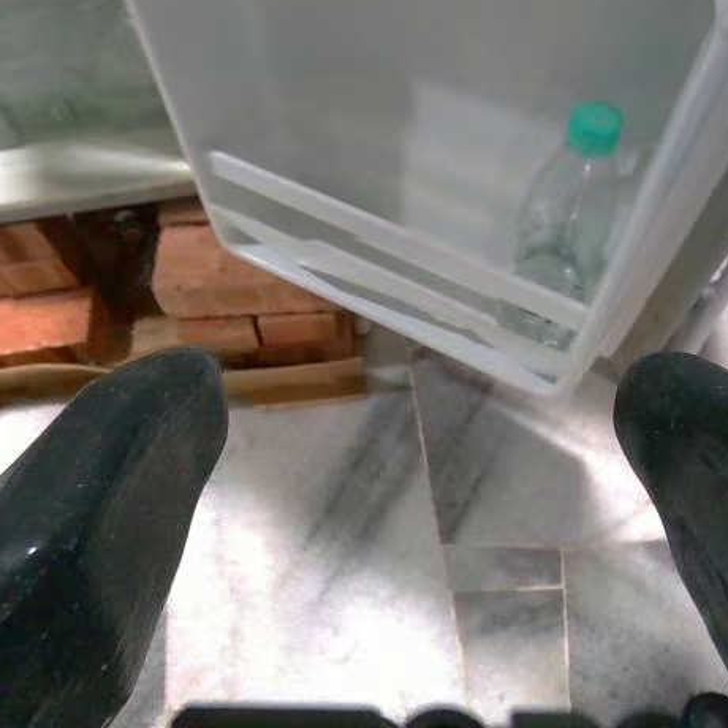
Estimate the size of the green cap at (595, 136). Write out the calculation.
Actual span ≈ 3.0 cm
Edges: (595, 102), (595, 155)
Apparent span = 155 - 102 = 53 px
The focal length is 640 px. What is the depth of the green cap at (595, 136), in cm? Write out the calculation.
Depth = focal length * actual span / apparent span = 640 * 3.0 / 53 = 36.2 cm
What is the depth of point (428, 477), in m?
0.792
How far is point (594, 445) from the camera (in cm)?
80.6
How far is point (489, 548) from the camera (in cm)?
74.5
